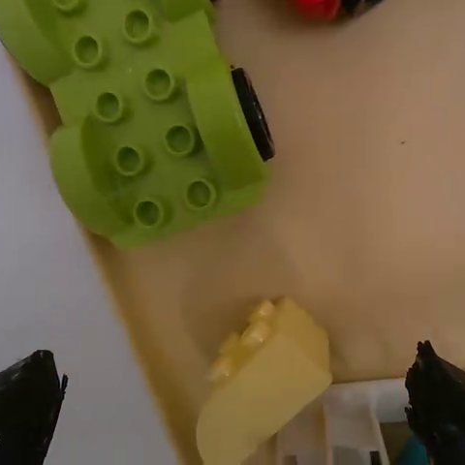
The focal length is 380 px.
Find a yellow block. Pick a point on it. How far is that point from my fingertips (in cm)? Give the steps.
Where the fingertips would meet: at (231, 373), depth ≈ 9.5 cm
Yellow block: at (274, 388), depth ≈ 11.5 cm
Forward = object depth − fingertip depth = 11.5 − 9.5 = 2.0 cm
Right of the fingertips ≈ 1.3 cm
Down from the fingertips ≈ 1.2 cm
Distance = √(forward² + right² + down²) = √(2.0² + 1.3² + 1.2²) = 2.7 cm
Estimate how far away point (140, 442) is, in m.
0.16
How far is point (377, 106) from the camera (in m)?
0.12
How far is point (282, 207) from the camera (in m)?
0.13
